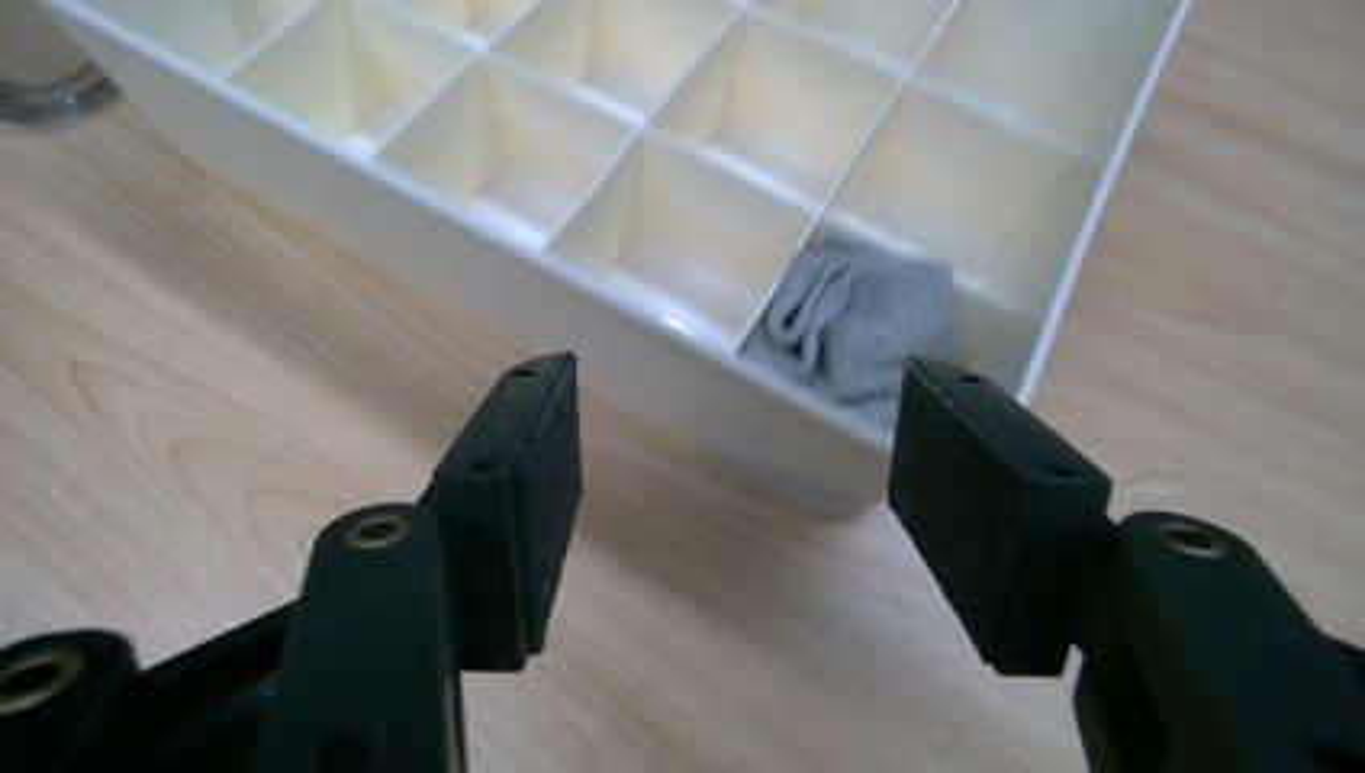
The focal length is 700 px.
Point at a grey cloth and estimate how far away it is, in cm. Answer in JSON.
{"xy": [861, 314], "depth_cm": 18.5}
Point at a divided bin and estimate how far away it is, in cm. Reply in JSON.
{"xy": [964, 136], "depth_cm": 22.3}
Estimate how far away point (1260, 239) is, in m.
0.260
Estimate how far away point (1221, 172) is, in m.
0.272
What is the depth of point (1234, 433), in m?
0.225
